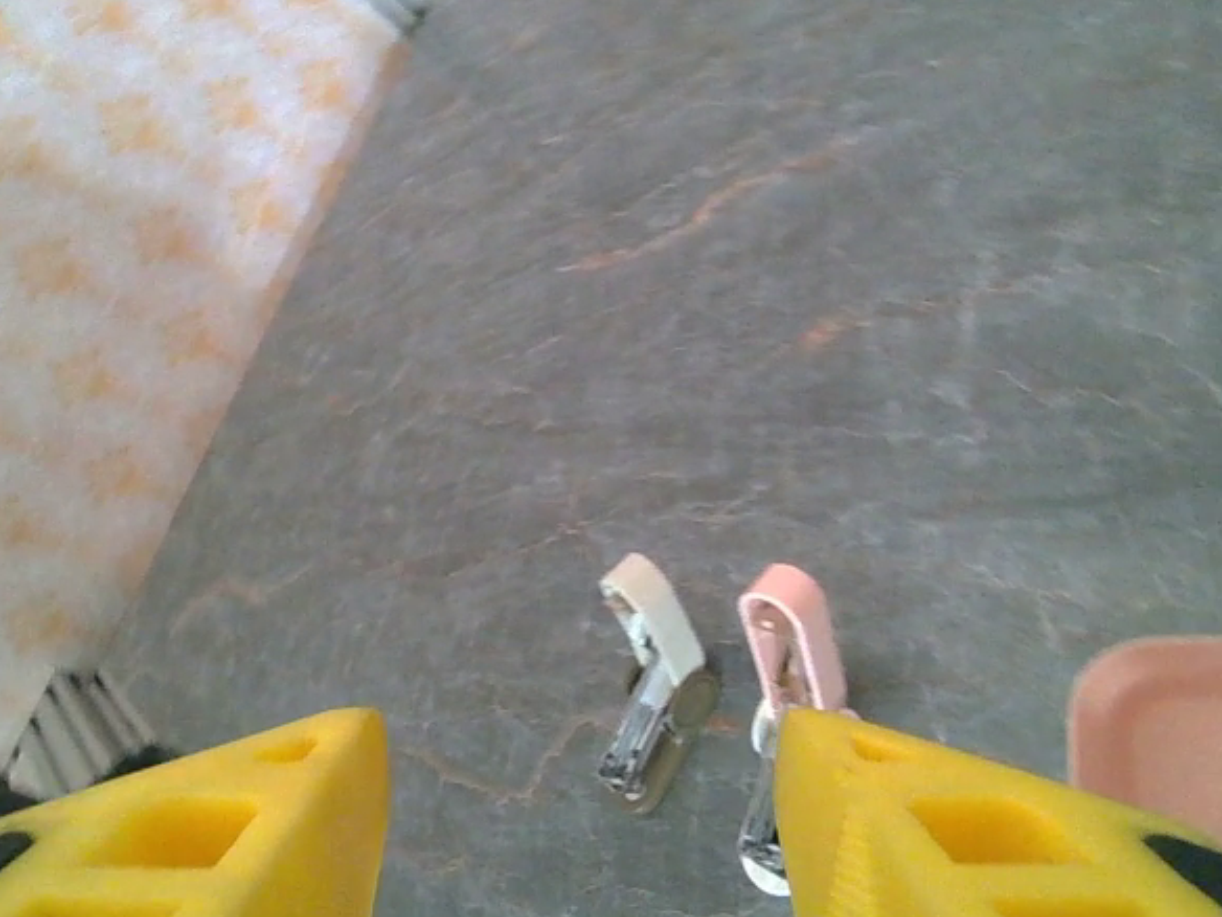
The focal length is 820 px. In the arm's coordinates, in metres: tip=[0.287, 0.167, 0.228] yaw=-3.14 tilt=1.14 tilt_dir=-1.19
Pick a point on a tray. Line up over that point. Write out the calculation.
Tray: at (1168, 729)
Spot straight below the gripper: (1043, 858)
Offset right in the image ≈ 0.041 m
Offset up in the image ≈ 0.030 m
Image right, in the arm's axes = (cos(yaw), sin(yaw)) = (cos(-3.14), sin(-3.14)) = (-1.000, -0.002)
Image up, in the arm's axes = (-sin(yaw), cos(yaw)) = (0.002, -1.000)
Move = offset right · image right + offset up · image up = 0.041 · (-1.000, -0.002) + 0.030 · (0.002, -1.000) = (-0.041, -0.030) m
Target = tip + move = (0.287, 0.167) + (-0.041, -0.030) = (0.246, 0.137) m
Length of the move = √((-0.041)² + (-0.030)²) = 0.051 m
Lined up before moving (within 0.02 m)? 0.051 ≥ 0.02, so no
